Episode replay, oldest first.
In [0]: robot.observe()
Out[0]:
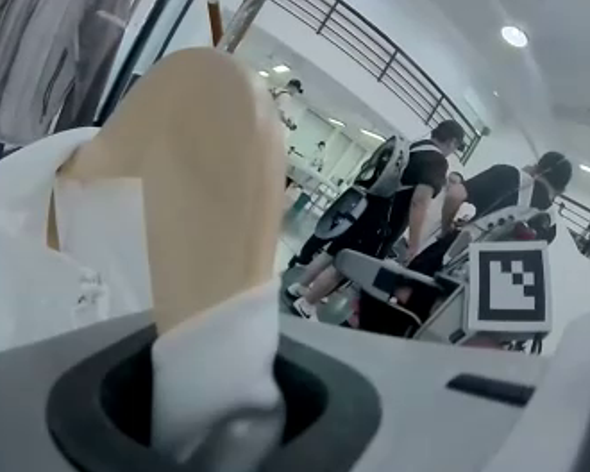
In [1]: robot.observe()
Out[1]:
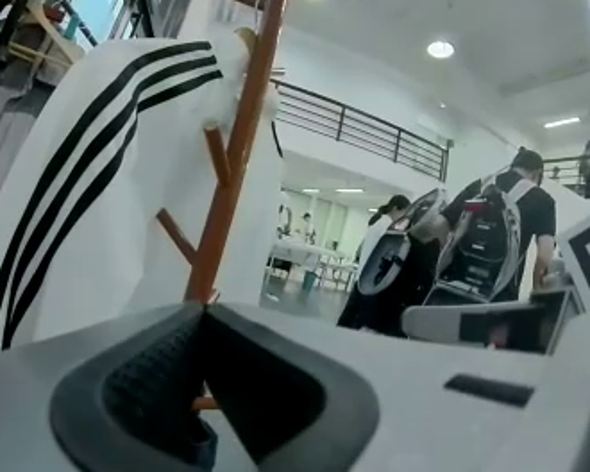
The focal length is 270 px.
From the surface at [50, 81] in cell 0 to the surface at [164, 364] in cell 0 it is 913 millimeters.
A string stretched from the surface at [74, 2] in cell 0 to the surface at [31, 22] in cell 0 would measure 136 millimeters.
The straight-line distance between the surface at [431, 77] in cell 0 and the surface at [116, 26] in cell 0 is 6401 millimeters.
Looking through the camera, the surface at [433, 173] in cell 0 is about 1730 millimeters away.
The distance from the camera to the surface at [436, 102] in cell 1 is 6421 millimeters.
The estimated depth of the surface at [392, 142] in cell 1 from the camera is 6005 millimeters.
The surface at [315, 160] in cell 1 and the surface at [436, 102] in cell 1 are 3858 millimeters apart.
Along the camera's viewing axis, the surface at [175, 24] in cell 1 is 2809 millimeters out.
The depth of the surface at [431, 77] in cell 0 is 5174 millimeters.
